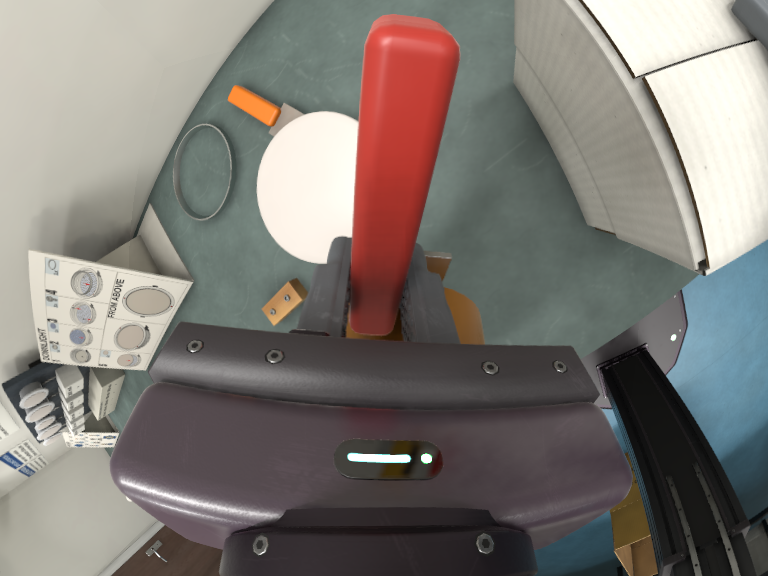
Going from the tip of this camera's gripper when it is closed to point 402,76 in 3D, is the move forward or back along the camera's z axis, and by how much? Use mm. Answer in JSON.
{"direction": "back", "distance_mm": 103}

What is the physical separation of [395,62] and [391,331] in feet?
0.43

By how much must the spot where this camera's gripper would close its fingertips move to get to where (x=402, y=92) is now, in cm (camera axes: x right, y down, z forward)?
(0.8, -2.8, -10.0)

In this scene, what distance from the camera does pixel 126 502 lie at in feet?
4.49

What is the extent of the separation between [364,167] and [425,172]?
0.02 m

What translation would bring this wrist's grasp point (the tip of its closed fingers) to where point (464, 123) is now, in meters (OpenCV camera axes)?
(0.087, -0.153, 0.136)

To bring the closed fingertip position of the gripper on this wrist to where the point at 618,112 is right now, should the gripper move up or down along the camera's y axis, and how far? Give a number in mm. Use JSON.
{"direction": "up", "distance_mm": 65}

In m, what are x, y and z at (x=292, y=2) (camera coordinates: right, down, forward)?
(-0.124, -0.386, 0.308)

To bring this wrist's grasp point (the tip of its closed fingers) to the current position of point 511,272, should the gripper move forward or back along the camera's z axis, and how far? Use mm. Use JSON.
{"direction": "forward", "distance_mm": 164}

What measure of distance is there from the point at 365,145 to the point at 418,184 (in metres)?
0.02

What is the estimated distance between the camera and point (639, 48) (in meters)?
0.08

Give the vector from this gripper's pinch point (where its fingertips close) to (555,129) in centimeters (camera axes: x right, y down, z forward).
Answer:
(15.0, -11.9, 6.5)

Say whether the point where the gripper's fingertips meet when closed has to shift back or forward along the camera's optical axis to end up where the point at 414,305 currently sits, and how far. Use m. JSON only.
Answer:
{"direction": "back", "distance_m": 0.049}

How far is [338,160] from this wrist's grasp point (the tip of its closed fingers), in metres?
0.19

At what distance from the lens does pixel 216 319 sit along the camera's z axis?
509 mm

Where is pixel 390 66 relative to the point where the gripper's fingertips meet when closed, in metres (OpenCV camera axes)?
(0.005, -0.031, -0.105)

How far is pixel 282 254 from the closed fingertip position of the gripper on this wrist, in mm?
291

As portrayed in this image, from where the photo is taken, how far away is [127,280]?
41.9cm

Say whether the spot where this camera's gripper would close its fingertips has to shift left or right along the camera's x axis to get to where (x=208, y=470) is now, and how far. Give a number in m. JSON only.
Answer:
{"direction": "left", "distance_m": 0.026}

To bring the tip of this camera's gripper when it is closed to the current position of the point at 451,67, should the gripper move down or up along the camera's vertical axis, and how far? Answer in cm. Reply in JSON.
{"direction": "up", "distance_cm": 3.2}
